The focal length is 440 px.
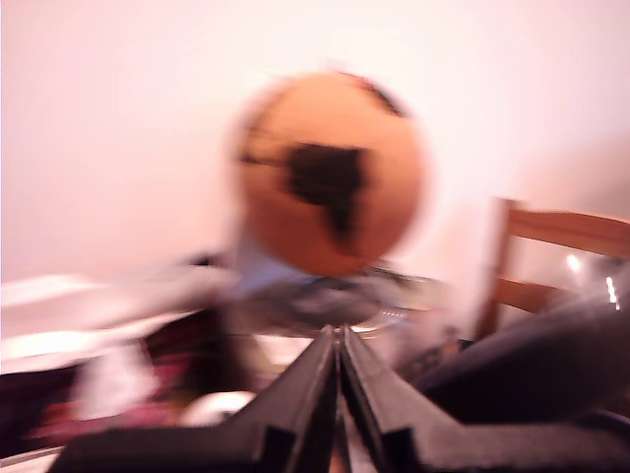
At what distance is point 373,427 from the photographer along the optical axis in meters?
0.081

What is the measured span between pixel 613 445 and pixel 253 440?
43 mm

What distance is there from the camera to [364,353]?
0.362 ft

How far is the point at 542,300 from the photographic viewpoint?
0.725 metres

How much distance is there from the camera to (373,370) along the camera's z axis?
100 millimetres

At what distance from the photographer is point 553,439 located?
0.178ft

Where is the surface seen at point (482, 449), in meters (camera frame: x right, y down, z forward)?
(0.019, 0.025, 0.053)

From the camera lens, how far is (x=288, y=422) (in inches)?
3.16

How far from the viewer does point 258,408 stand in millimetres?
85

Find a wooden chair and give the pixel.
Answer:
(576,230)

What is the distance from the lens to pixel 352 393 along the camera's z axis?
0.101 metres

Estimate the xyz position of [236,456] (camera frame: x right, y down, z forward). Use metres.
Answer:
(-0.010, 0.026, 0.053)
